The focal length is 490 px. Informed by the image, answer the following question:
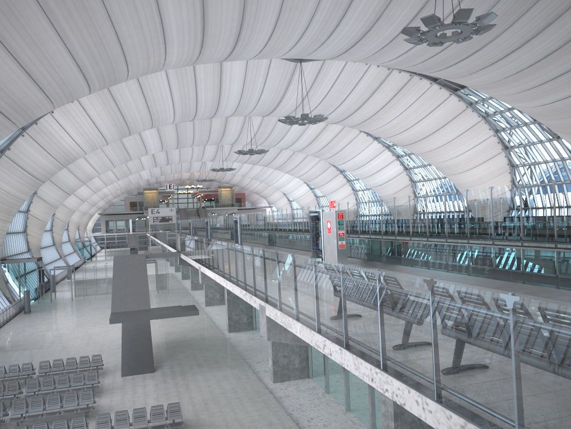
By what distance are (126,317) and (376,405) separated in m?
10.7

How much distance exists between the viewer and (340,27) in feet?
90.5

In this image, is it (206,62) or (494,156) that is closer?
(206,62)

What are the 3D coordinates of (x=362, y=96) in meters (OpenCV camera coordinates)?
(7.02, -10.74, 45.25)

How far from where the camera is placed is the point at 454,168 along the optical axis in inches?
2090

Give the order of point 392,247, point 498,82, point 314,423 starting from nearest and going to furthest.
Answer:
point 392,247 < point 314,423 < point 498,82

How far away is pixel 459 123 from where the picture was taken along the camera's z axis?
47.7 m

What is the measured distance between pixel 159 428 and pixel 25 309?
2934 centimetres

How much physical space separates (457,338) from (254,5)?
23.2 m

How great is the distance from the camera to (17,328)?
110ft

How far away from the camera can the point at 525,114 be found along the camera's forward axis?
4324 centimetres

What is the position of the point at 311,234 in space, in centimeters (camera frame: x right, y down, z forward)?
(90, 71, 1713)

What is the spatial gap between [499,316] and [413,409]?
1.67 meters

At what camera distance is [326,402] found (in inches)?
706

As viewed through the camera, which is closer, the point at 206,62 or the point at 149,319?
the point at 149,319

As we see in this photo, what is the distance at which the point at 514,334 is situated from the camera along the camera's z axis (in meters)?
3.37

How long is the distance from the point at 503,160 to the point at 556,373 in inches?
2031

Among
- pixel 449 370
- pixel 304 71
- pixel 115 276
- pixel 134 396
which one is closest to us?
pixel 449 370

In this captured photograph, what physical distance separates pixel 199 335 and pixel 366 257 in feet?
52.7

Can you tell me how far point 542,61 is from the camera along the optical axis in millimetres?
30956

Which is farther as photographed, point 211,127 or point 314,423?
point 211,127

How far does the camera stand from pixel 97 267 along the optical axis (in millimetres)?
45919

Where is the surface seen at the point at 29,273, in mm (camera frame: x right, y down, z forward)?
(-22933, 5265, 44259)
